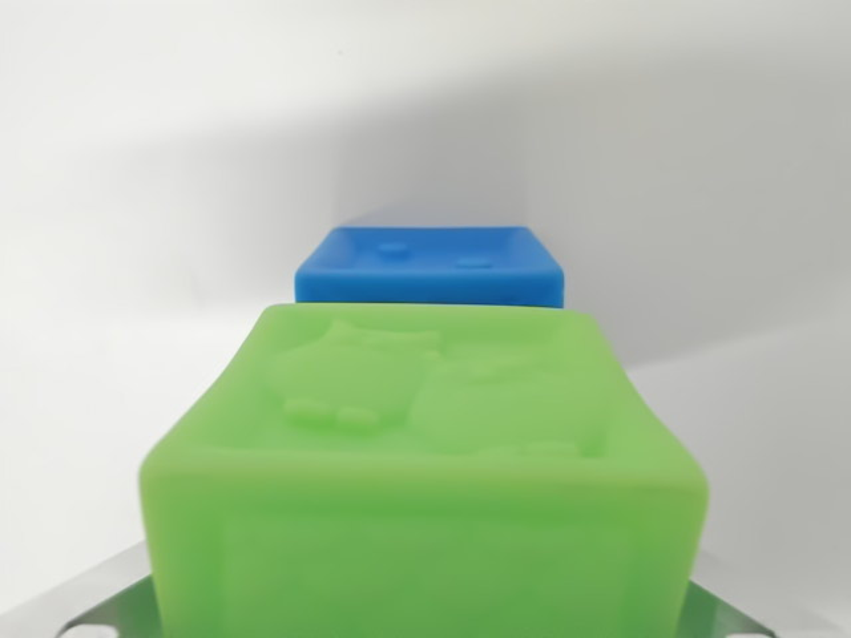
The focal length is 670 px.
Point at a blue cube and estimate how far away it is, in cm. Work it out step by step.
Location: (483, 265)
Edges: (305, 262), (560, 267)
Apparent span = √((560 - 305)² + (267 - 262)²) = 255 px
Real span ≈ 5.3 cm
Distance = focal length · real span / apparent span = 670 · 5.3 / 255 = 13.9 cm
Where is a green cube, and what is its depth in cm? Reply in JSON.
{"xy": [529, 504], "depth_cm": 6.9}
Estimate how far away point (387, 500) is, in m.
0.07
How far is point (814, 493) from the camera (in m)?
0.20
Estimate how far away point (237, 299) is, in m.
0.19
